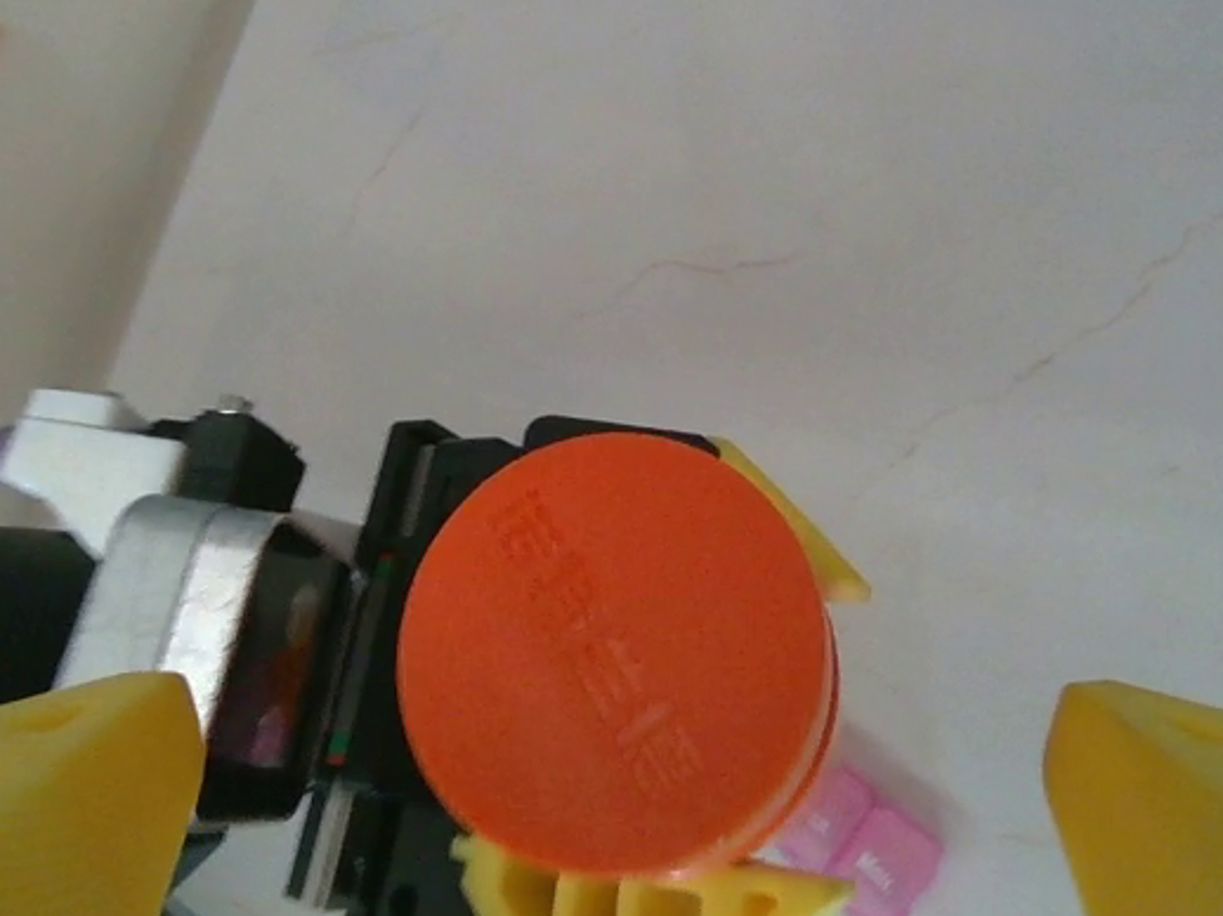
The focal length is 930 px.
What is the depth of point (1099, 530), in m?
0.350
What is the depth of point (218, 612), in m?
0.123
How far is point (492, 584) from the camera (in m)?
0.107
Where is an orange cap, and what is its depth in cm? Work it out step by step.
Pixel: (622, 683)
Endpoints: (618, 435), (618, 874)
Size in pixels = 874 - 435 = 439 px
Physical size ≈ 4.7 cm
Depth = focal length · physical size / size in pixels = 930 · 4.7 / 439 = 10.0 cm
